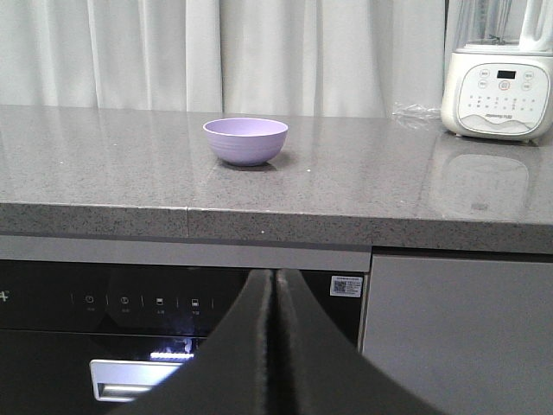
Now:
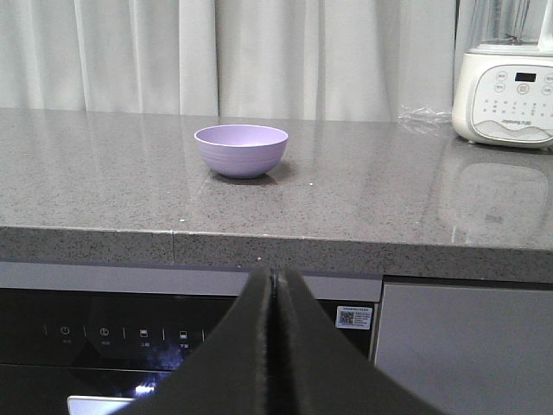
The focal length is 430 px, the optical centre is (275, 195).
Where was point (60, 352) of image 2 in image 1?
[84, 319]
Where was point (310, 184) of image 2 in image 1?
[308, 171]
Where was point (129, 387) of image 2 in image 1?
[145, 352]
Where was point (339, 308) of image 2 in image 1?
[333, 277]
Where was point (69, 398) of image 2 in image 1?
[92, 361]
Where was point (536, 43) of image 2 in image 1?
[517, 43]
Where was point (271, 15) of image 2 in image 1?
[272, 17]
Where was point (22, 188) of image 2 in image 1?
[49, 174]
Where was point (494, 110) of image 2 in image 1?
[478, 105]
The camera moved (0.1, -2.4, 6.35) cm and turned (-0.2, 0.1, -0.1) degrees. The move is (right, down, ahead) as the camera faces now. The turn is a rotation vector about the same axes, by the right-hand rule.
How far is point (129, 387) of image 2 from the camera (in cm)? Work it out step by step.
Match in image 1: (145, 352)
Lens distortion: small
Without the rotation = (145, 352) rotated by (0.2, -0.1, 0.1) degrees = (144, 350)
Parallax in y = 350 - 387 = -37 px
Pixels from centre = 350 - 195 = 155 px
Depth = (focal length × move down - pixels from centre × move ahead) / parallax = (430 × (-2.4) - 155 × 6.35) / (-37) = (-1032 - 984.25) / (-37) = -2016.25 / (-37) = 54.5 cm
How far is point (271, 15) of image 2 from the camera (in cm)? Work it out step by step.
Match in image 1: (272, 17)
Lens distortion: small
Without the rotation = (272, 17) rotated by (0.2, -0.1, 0.1) degrees = (272, 15)
Parallax in x = 272 - 271 = 1 px, too small to triangulate
Estimated depth ≈ 97.3 cm
